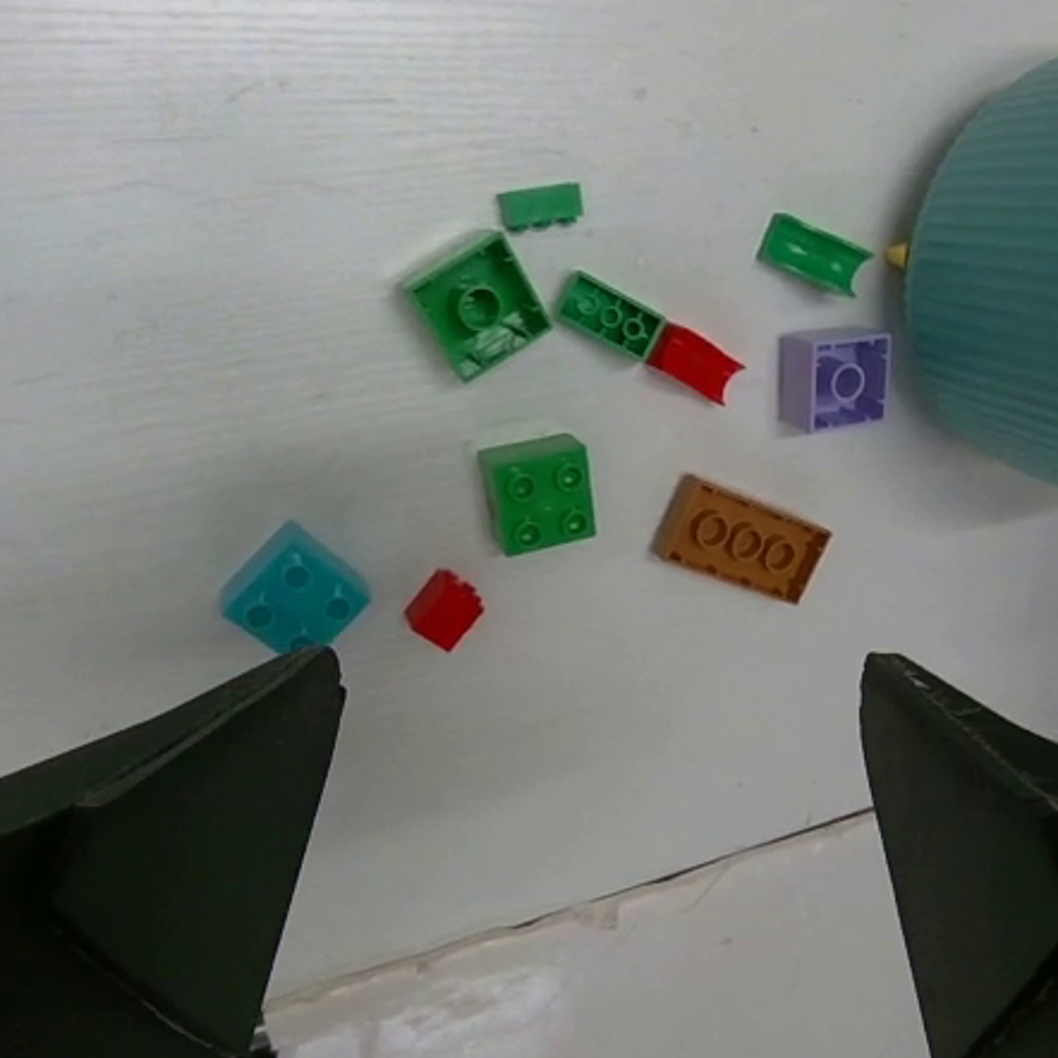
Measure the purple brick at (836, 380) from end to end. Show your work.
Actual size ~ 3.7 cm
Edge pixels: (781, 380), (886, 380)
Apparent size = 886 - 781 = 105 px
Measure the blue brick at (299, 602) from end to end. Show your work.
Actual size ~ 3.5 cm
Edge pixels: (250, 558), (337, 636)
Apparent size = sqrt((337 - 250)**2 + (636 - 558)**2) = 117 px
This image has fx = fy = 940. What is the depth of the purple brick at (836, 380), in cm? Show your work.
Depth = focal length * actual size / apparent size = 940 * 3.7 / 105 = 33.1 cm
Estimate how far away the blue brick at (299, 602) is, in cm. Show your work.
Depth = focal length * actual size / apparent size = 940 * 3.5 / 117 = 28.1 cm
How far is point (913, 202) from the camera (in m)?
0.335
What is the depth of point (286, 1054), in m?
0.362
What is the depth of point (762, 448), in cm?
34.8
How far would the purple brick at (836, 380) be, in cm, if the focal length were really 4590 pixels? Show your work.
Depth = focal length * actual size / apparent size = 4590 * 3.7 / 105 = 161.7 cm
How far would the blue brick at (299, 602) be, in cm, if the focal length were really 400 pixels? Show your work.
Depth = focal length * actual size / apparent size = 400 * 3.5 / 117 = 12.0 cm
